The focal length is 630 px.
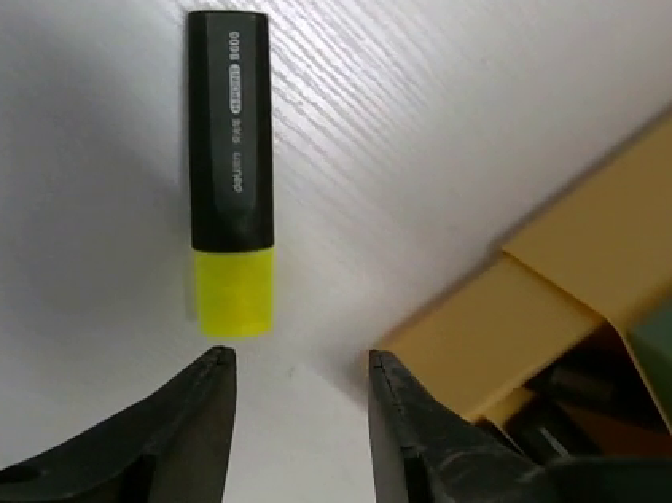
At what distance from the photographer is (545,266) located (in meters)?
0.219

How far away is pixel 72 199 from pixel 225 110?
58 millimetres

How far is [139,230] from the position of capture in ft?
0.688

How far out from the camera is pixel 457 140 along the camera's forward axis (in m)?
0.231

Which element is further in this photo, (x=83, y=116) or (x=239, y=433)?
(x=239, y=433)

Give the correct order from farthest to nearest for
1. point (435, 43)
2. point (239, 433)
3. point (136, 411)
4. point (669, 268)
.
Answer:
point (239, 433) → point (435, 43) → point (669, 268) → point (136, 411)

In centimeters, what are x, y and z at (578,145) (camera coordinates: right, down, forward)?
(9.3, -4.1, 24.5)

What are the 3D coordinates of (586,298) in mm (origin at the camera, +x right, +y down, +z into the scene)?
(78, 15, 195)

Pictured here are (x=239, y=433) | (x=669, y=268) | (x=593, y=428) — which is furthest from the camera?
(x=593, y=428)

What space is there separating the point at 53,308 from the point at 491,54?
175mm

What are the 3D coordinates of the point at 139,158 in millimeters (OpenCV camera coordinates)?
(-63, -30, 202)

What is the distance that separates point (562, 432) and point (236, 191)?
0.173 m

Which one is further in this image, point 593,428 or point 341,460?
point 593,428

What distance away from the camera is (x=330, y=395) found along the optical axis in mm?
253

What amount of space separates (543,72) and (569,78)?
0.011m

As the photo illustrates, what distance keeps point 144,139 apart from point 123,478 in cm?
14.9

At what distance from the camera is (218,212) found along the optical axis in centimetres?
20.0

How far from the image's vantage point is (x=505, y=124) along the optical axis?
0.234 metres

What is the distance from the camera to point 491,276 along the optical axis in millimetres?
239

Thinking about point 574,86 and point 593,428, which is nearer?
point 574,86

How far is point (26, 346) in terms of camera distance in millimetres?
212

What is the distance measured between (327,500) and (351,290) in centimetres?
10.1

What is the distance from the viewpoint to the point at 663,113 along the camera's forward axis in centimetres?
25.0
